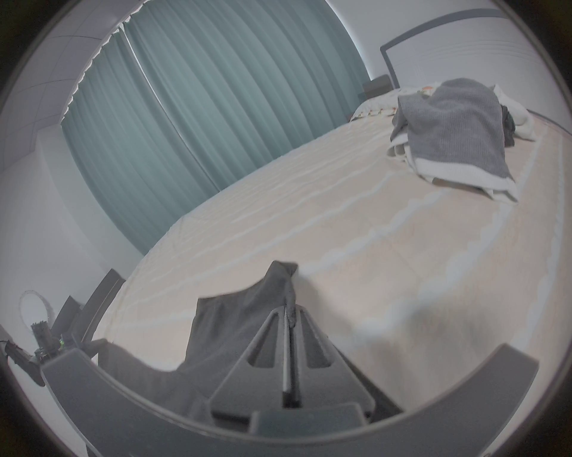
<question>Tell which is farther away: the spot at pixel x=423, y=191 or the spot at pixel x=242, y=216.</question>
<answer>the spot at pixel x=242, y=216</answer>
<question>What distance is the spot at pixel x=316, y=131 from the camera at (centimeters)?</question>
<answer>roughly 119 centimetres</answer>
<question>Say how far the spot at pixel x=244, y=186 is from the spot at pixel x=338, y=150. Measure in centimeters.</question>
<answer>roughly 48 centimetres</answer>
<question>What distance separates the spot at pixel x=338, y=150 from the camera (centimeters)?</question>
<answer>roughly 44 centimetres</answer>
<question>Which of the spot at pixel x=327, y=290 or the spot at pixel x=244, y=186 is the shorter distance from the camera?</question>
<answer>the spot at pixel x=327, y=290</answer>
<question>For this image, determine the depth of the spot at pixel x=184, y=165. Measure in centimeters.</question>
<answer>roughly 124 centimetres</answer>
<question>Please estimate how far the spot at pixel x=242, y=216 lies from the spot at pixel x=316, y=131. Measure in centimeters.</question>
<answer>roughly 120 centimetres</answer>
